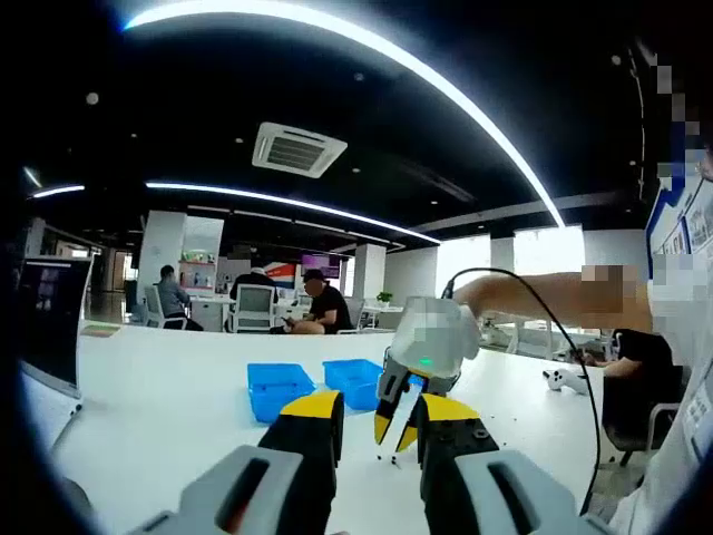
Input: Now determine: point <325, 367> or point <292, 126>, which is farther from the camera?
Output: Point <292, 126>.
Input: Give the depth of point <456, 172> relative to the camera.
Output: 282 cm.
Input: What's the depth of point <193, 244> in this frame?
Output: 300 cm.
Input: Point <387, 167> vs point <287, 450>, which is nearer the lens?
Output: Point <287, 450>.
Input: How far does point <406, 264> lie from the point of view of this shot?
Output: 576 cm.
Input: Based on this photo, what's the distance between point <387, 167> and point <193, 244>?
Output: 330 cm.
